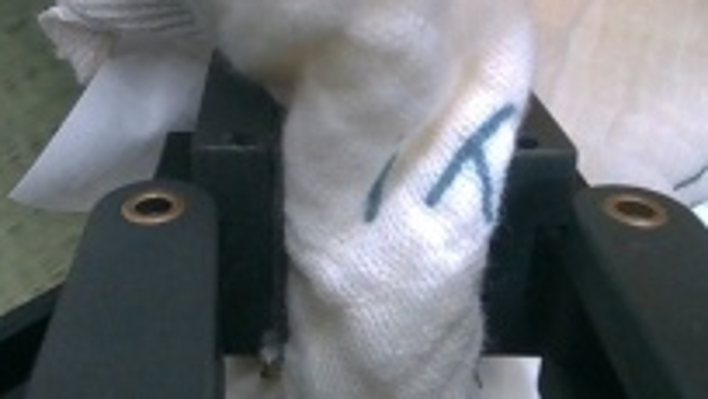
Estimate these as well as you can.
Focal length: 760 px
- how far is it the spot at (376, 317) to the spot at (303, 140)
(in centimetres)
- My estimate is 2.0 centimetres.
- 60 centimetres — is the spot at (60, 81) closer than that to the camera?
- yep
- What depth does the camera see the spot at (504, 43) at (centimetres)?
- About 8.1 centimetres from the camera.
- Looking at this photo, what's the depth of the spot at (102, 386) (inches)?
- Maybe 2.2 inches.
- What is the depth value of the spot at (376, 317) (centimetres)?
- I'd say 7.9 centimetres.
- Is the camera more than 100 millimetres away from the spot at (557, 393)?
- nope
